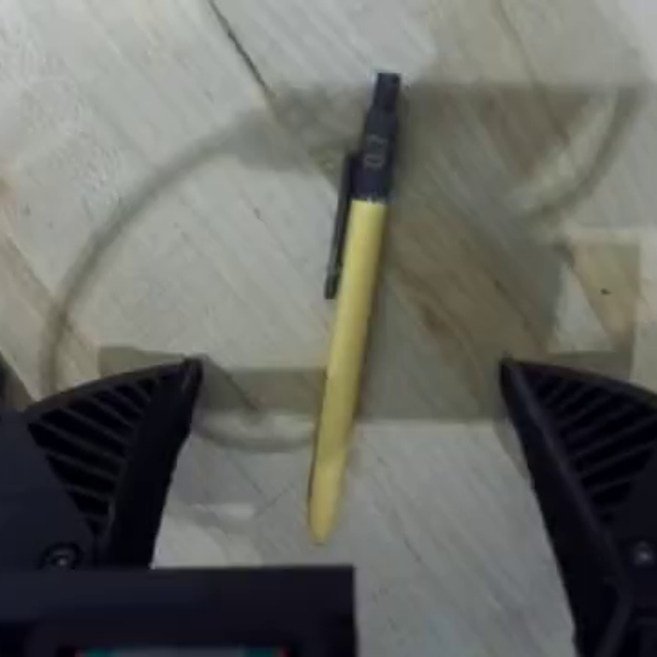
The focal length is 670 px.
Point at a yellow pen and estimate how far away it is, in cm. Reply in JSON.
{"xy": [360, 225], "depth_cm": 18.8}
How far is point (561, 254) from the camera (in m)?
0.20
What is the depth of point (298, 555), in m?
0.23
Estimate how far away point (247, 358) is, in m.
0.21
